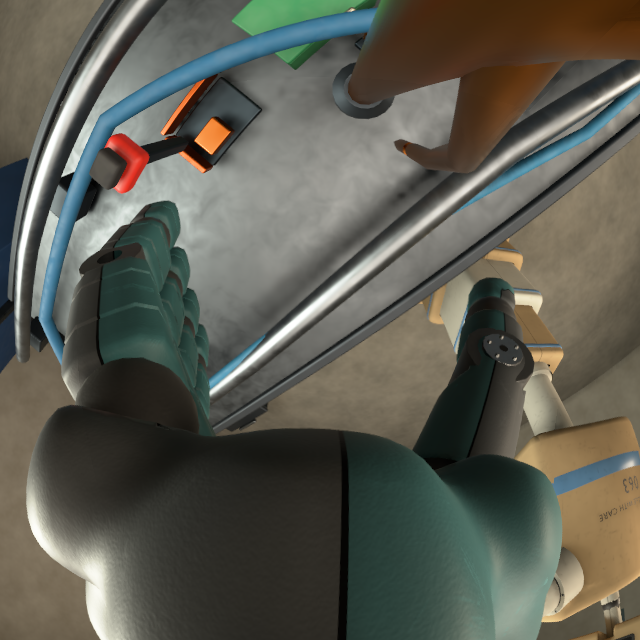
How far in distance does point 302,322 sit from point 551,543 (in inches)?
23.15

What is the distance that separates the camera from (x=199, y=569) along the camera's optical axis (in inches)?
0.79

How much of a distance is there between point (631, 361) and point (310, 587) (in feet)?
10.939

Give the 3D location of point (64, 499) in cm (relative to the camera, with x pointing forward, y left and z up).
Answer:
(2.5, 3.3, -2.3)

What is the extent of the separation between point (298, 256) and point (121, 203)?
44.6 centimetres

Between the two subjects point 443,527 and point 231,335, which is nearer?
point 443,527

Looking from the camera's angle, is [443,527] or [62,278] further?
[62,278]

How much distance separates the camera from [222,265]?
686 mm

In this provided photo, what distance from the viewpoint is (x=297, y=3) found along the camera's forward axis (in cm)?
29.3

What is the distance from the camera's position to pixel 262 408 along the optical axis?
1965mm

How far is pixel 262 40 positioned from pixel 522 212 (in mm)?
590

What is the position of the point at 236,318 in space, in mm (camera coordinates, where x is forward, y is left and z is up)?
(779, 215, 4)

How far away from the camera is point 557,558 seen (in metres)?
0.034

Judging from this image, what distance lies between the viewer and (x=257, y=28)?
1.051 feet

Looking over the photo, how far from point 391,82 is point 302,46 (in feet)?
1.328

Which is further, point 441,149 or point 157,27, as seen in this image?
point 157,27

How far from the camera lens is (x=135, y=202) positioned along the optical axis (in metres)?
0.588

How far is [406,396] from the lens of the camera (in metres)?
2.138

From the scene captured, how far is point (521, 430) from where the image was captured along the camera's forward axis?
237.9 centimetres

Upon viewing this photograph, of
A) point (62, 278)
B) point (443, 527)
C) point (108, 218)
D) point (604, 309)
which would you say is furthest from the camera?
point (604, 309)

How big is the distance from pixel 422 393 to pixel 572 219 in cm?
153.4

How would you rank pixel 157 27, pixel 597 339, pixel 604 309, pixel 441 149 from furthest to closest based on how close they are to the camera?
pixel 597 339
pixel 604 309
pixel 157 27
pixel 441 149

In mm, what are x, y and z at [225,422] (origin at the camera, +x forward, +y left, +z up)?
(1050, 344, -373)
